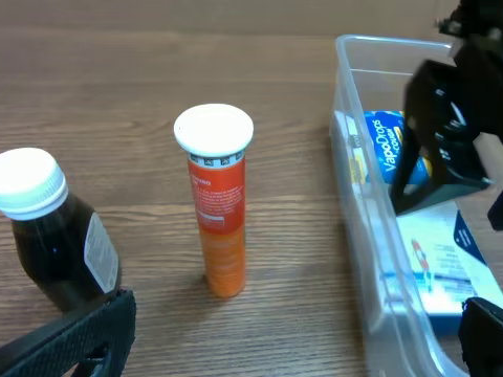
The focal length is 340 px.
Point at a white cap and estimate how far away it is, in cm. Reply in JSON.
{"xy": [21, 177], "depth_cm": 14.9}
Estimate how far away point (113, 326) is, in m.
0.085
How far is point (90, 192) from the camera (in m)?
0.292
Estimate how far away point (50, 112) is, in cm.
36.4
